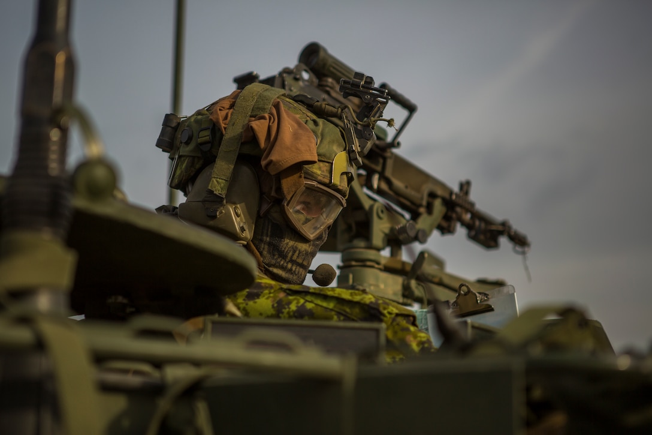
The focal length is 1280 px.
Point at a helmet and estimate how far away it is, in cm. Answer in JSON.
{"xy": [266, 189], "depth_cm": 198.2}
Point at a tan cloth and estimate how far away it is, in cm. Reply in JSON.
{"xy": [272, 134], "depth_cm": 193.3}
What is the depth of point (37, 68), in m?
1.183
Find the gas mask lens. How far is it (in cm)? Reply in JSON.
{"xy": [313, 209], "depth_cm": 203.3}
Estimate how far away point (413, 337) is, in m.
1.588
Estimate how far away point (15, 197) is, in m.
1.153
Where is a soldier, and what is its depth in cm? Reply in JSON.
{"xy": [288, 213], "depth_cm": 197.9}
